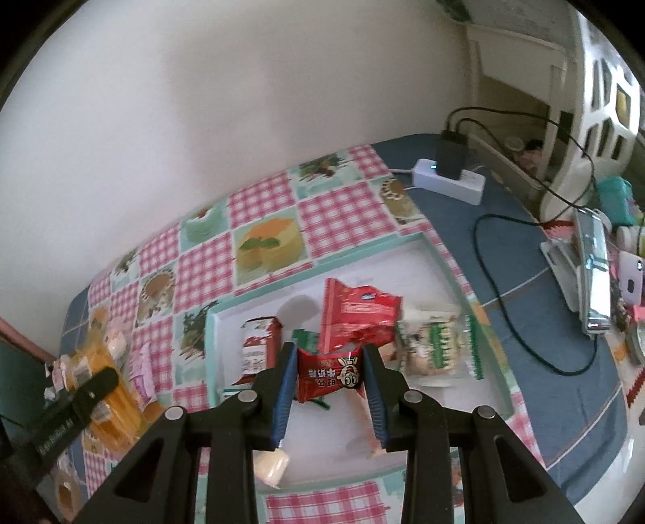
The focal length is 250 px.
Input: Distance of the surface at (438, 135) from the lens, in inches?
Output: 17.2
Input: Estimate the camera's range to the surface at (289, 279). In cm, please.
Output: 29.8
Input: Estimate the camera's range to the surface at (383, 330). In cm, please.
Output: 23.2
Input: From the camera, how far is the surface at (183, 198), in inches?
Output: 17.4
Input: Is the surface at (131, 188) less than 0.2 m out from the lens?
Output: no
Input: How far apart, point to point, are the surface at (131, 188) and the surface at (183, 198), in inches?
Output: 5.2
